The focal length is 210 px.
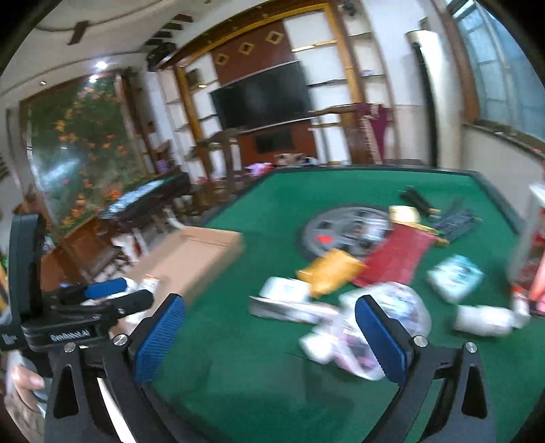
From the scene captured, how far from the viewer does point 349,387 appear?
0.156 meters

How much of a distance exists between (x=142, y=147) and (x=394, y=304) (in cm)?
379.9

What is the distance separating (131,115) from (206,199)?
2.087 meters

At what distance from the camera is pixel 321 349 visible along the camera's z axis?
0.177 m

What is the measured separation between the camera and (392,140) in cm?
176.4

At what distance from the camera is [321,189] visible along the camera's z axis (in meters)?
0.593

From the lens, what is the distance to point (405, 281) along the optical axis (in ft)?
0.739

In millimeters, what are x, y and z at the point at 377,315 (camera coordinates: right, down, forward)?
(51, 38, 84)

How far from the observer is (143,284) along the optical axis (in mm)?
386

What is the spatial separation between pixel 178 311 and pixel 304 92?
7.660ft

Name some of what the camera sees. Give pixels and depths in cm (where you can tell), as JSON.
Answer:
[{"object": "red pouch", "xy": [397, 254], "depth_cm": 26.2}, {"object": "clear bag", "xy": [385, 307]}, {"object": "white box", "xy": [284, 290], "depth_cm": 26.7}, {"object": "teal packet", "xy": [455, 278]}, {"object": "white bottle", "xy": [484, 319]}, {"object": "yellow packet", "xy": [329, 271], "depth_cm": 27.0}]

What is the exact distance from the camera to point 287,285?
0.894 ft

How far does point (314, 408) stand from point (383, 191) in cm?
51.7

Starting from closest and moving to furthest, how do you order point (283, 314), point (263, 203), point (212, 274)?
point (283, 314)
point (212, 274)
point (263, 203)

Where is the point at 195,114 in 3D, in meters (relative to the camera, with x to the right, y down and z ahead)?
(-1.077, -1.752, 2.531)

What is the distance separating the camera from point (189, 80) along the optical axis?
7.346 feet

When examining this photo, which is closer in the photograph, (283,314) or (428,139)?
(283,314)

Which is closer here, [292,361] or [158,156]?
[292,361]
